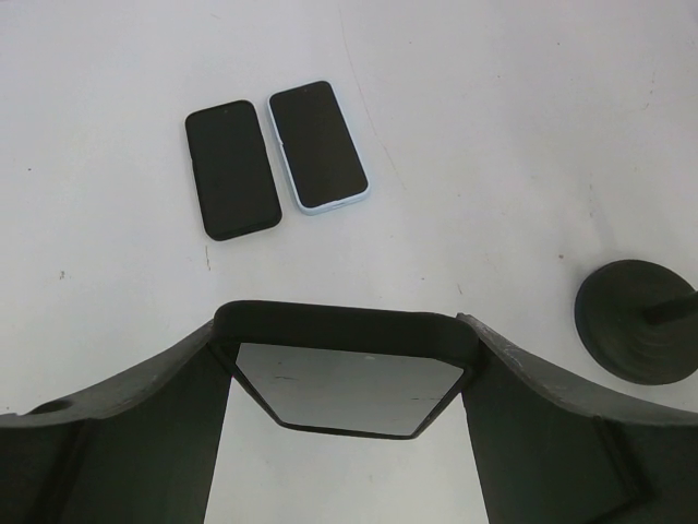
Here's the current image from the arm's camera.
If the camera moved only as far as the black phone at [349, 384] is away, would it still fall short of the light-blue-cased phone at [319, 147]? yes
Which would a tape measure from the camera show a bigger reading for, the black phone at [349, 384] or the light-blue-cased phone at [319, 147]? the light-blue-cased phone
